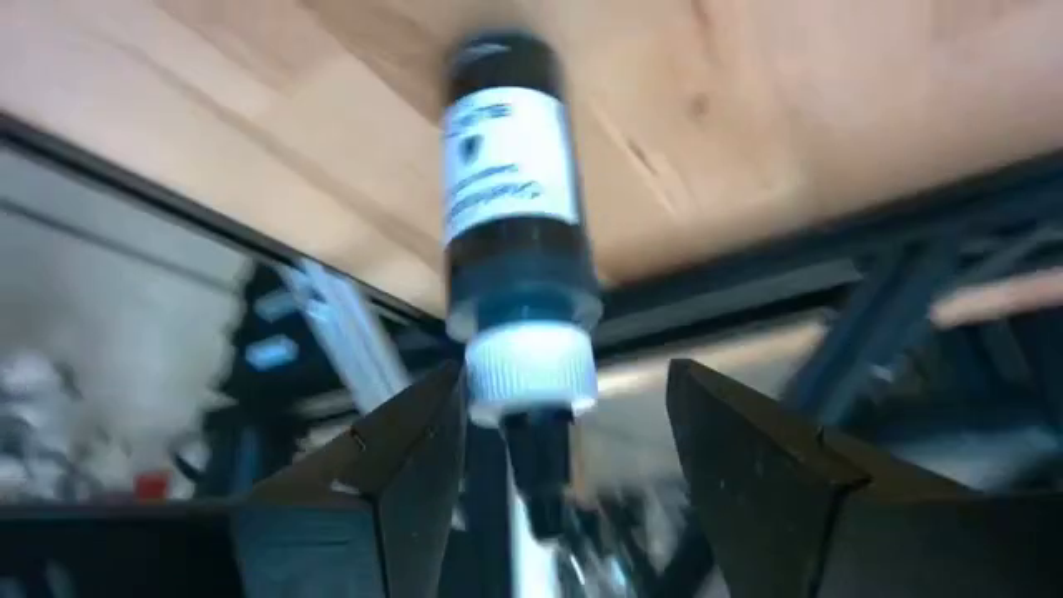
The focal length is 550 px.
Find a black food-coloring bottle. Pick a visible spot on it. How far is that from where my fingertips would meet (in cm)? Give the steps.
Where the fingertips would meet: pixel (582, 390), depth ≈ 10.9 cm
Black food-coloring bottle: pixel (525, 304), depth ≈ 10.8 cm
Forward = object depth - fingertip depth = 10.8 - 10.9 = -0.1 cm
Right of the fingertips ≈ -1.1 cm
Down from the fingertips ≈ -1.7 cm
Distance = sqrt(forward^2 + right^2 + down^2) = sqrt((-0.1)^2 + (-1.1)^2 + (-1.7)^2) = 2.0 cm
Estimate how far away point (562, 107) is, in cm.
13.7
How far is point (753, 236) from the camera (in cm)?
22.8
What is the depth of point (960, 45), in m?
0.145
